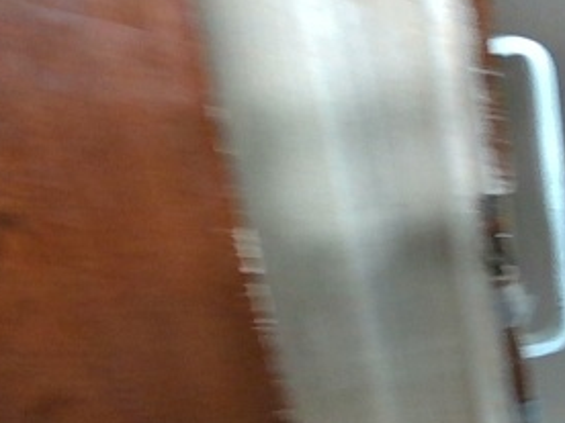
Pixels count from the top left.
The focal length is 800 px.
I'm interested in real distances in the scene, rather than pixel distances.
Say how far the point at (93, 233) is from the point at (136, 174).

Just about 33 mm.

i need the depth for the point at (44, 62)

It's about 311 mm away.

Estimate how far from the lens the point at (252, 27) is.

About 392 mm from the camera.

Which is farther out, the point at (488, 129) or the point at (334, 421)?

The point at (334, 421) is further away.

